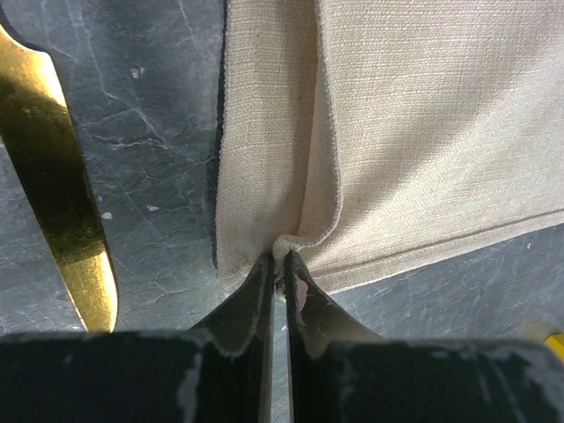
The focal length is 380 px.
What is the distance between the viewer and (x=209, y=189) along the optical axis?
0.127m

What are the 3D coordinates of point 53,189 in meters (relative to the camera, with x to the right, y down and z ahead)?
(-0.064, -0.006, 0.106)

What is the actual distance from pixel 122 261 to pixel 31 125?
0.171 ft

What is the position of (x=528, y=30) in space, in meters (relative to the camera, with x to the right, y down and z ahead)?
(0.090, -0.066, 0.138)

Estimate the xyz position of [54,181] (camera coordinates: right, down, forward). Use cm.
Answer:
(-6.3, -0.8, 10.5)

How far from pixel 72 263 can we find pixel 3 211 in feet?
0.082

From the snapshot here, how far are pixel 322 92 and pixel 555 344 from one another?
1.239 feet

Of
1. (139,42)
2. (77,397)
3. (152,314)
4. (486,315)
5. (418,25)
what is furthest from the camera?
(486,315)

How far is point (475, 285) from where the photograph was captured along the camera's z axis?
242 mm

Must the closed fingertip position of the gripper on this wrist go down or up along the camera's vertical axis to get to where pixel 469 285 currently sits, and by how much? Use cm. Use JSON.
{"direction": "down", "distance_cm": 2.7}

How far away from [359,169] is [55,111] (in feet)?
0.328

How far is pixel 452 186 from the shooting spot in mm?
171

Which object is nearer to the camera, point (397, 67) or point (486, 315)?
point (397, 67)

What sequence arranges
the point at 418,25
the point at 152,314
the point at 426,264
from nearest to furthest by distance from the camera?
the point at 418,25
the point at 152,314
the point at 426,264

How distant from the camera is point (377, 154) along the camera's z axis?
14.4 centimetres

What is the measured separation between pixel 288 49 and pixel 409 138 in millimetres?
61

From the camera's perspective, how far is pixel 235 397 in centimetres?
4.8

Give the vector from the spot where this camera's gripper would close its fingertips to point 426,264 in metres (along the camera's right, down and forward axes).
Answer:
(0.080, 0.010, 0.057)

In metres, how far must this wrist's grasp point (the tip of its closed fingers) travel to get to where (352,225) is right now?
0.034

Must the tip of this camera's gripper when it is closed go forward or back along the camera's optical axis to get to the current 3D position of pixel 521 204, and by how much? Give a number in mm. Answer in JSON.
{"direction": "forward", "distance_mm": 54}

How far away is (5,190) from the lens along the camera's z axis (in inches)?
4.04

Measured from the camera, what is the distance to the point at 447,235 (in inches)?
7.55

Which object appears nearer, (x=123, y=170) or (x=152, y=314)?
(x=123, y=170)

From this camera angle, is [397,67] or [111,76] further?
[397,67]

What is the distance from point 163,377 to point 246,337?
41 millimetres

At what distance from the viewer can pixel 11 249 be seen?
11.2cm

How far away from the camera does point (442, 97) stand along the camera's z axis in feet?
0.460
